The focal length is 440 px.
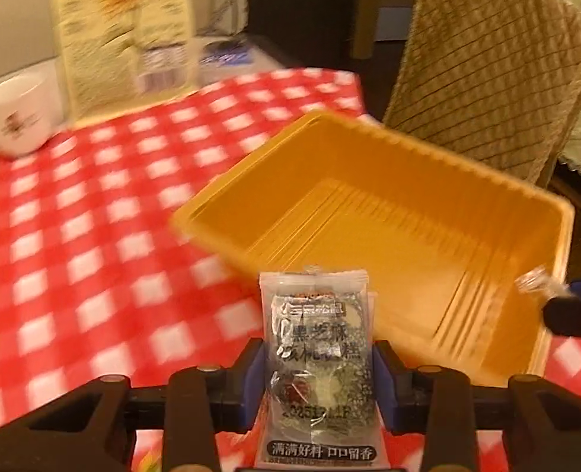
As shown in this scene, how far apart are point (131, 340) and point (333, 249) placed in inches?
7.37

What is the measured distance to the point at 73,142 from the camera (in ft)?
1.659

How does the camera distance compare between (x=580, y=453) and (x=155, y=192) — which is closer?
(x=580, y=453)

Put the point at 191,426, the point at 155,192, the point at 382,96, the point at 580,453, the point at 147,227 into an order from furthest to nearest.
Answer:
the point at 382,96 > the point at 155,192 > the point at 147,227 > the point at 191,426 > the point at 580,453

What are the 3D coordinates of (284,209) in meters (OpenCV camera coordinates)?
(-0.005, -0.025, 0.414)

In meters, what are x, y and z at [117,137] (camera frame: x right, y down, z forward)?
(-0.217, -0.122, 0.513)

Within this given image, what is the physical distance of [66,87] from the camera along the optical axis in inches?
20.02

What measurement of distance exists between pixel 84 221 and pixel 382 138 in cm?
30.0

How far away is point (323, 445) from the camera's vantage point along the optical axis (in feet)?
0.418

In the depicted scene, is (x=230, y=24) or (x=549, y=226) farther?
(x=230, y=24)

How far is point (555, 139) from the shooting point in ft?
2.286

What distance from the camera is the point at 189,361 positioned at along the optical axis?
0.299 m

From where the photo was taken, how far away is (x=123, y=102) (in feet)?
1.824

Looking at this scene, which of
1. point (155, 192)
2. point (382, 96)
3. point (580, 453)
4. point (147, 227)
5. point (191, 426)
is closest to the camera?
point (580, 453)

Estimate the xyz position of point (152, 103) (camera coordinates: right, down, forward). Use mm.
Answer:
(-194, -184, 577)

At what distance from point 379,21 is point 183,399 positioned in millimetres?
3321

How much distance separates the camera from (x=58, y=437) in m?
0.065

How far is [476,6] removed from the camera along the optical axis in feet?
2.437

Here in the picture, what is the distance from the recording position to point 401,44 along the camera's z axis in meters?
3.106

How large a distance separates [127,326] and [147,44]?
1.326 ft

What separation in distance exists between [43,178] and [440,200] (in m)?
0.432

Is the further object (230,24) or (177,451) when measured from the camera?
(230,24)

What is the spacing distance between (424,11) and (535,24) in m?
0.263
